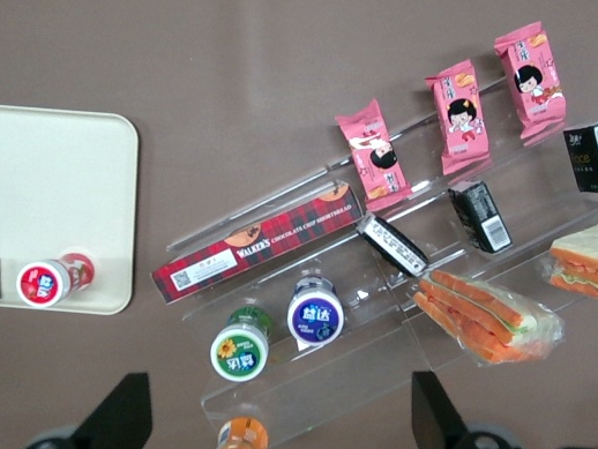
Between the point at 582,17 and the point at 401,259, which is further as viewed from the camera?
the point at 582,17

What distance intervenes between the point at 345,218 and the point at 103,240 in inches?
13.26

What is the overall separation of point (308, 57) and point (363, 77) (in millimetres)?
75

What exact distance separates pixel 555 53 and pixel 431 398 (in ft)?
1.98

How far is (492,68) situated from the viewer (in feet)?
1.86

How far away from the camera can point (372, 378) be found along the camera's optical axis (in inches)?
23.99

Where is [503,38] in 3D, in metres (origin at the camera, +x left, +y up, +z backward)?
(-0.238, 0.217, -0.506)

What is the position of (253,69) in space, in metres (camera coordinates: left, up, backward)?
(0.059, 0.201, -0.578)

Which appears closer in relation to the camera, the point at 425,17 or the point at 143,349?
the point at 425,17

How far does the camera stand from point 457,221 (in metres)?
0.58

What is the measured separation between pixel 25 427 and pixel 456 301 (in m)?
0.61

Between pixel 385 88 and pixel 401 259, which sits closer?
pixel 401 259

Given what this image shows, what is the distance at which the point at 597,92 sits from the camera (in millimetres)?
567

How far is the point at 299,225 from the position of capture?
0.48m

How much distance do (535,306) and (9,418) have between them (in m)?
0.69

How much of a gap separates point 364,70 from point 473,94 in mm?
144

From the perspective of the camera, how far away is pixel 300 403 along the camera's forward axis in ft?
2.02

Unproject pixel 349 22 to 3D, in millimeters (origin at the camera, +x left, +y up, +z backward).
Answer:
(-65, 261, -569)

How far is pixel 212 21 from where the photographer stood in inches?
22.60

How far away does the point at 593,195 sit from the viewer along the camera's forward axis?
1.531 ft

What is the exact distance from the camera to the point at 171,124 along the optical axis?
23.12 inches
